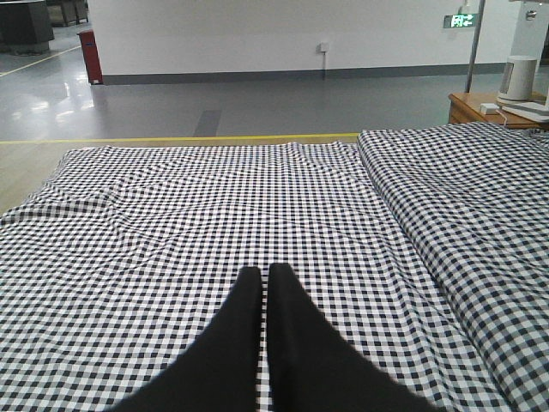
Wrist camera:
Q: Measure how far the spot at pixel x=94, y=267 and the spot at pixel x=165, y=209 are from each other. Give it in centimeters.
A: 25.4 cm.
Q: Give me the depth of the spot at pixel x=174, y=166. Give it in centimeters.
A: 135.8 cm.
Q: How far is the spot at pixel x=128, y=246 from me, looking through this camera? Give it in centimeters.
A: 95.5 cm.
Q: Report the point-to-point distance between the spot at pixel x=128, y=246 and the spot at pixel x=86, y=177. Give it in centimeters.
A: 44.9 cm.
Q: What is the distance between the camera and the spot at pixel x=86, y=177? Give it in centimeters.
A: 129.9 cm.
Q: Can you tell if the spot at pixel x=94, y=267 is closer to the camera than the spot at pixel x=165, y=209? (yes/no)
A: Yes.
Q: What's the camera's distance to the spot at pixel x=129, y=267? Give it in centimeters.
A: 88.0 cm.
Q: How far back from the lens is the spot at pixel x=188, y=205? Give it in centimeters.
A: 111.9 cm.
